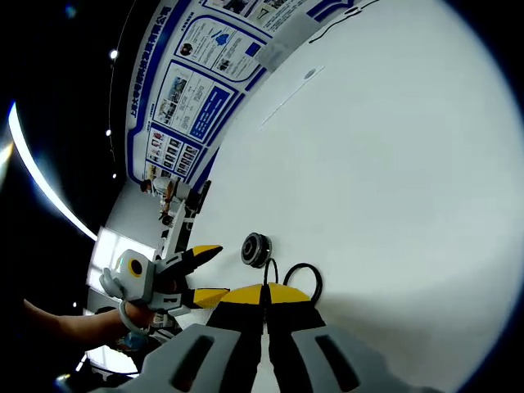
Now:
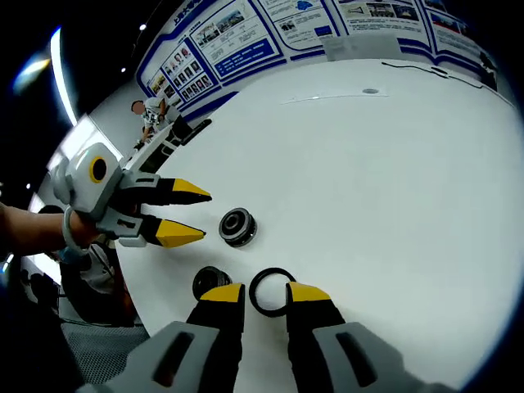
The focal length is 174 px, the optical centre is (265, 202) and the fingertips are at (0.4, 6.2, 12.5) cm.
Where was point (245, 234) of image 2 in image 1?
[261, 252]
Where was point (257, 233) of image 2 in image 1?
[273, 246]
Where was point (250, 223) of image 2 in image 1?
[263, 241]
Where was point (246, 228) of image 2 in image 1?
[260, 247]
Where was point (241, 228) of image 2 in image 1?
[256, 248]
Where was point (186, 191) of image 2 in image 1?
[203, 252]
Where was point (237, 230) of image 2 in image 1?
[254, 251]
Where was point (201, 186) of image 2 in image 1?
[212, 243]
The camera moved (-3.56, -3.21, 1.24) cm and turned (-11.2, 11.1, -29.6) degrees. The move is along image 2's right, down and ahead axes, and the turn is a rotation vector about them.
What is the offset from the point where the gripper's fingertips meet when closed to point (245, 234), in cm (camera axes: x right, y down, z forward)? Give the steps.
In image 1: (261, 252)
Lens distortion: small
Corrected for the turn = (261, 252) rotated by (11.2, -11.1, 29.6) degrees = (213, 202)
Disparity in x = 213 - 245 = -32 px
Pixels from centre = 213 - 265 = -52 px
Depth = (focal length × move right - pixels from centre × move ahead) / disparity = (174 × (-3.56) - (-52) × 1.24) / (-32) = (-619.44 - (-64.48)) / (-32) = -554.96 / (-32) = 17.3 cm
Right of the camera = (x - centre x) × depth / focal length = (245 - 265) × 17.3 / 174 = -2.0 cm
Down from the camera = (y - centre y) × depth / focal length = (234 - 202) × 17.3 / 174 = 3.2 cm
Offset = (right, down, depth) - fingertips = (-2.0, 3.2, 17.3) - (0.4, 6.2, 12.5) = (-2.4, -3.0, 4.8) cm
Would closing now pinch that exact spot? no
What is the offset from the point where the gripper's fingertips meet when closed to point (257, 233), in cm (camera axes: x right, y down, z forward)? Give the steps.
In image 1: (273, 246)
Lens distortion: small
Corrected for the turn = (273, 246) rotated by (11.2, -11.1, 29.6) degrees = (227, 203)
Disparity in x = 227 - 257 = -30 px
Pixels from centre = 227 - 265 = -38 px
Depth = (focal length × move right - pixels from centre × move ahead) / disparity = (174 × (-3.56) - (-38) × 1.24) / (-30) = (-619.44 - (-47.12)) / (-30) = -572.32 / (-30) = 19.1 cm
Right of the camera = (x - centre x) × depth / focal length = (257 - 265) × 19.1 / 174 = -0.9 cm
Down from the camera = (y - centre y) × depth / focal length = (233 - 202) × 19.1 / 174 = 3.4 cm
Offset = (right, down, depth) - fingertips = (-0.9, 3.4, 19.1) - (0.4, 6.2, 12.5) = (-1.3, -2.8, 6.6) cm
Would closing now pinch that exact spot? no
